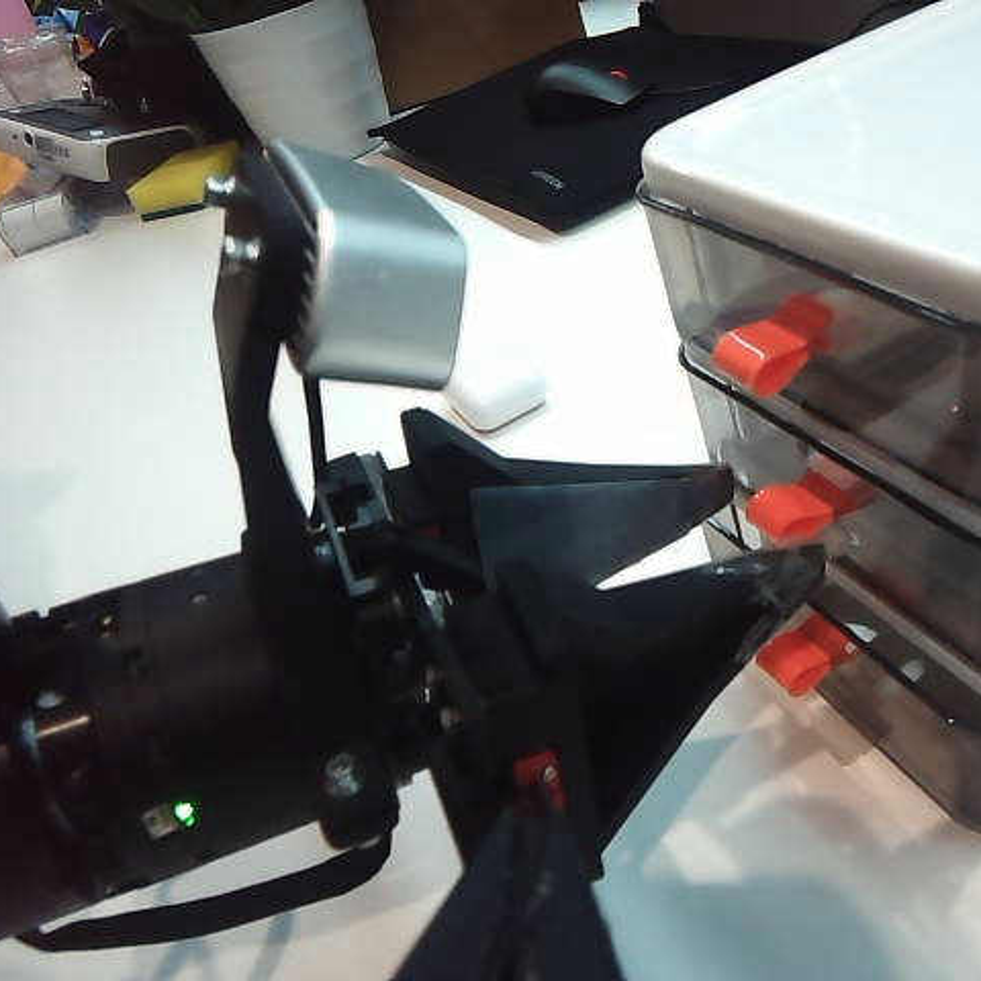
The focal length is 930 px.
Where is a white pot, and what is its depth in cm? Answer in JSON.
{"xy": [299, 70], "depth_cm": 81.5}
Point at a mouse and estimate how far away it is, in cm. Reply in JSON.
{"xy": [573, 90], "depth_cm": 71.1}
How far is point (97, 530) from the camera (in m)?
0.461
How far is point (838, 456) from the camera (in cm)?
21.3
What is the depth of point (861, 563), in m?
0.232
